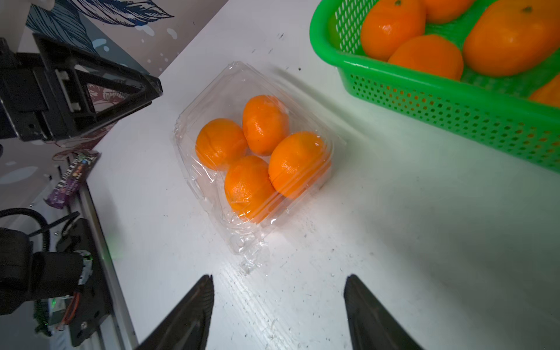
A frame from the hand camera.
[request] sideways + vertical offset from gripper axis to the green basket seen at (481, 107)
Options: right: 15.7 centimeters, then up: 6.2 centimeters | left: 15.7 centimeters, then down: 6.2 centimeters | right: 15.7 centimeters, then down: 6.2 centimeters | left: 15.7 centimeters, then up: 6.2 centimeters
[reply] right: 15.7 centimeters, then up: 6.2 centimeters
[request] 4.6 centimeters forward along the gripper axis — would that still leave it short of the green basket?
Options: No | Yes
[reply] Yes
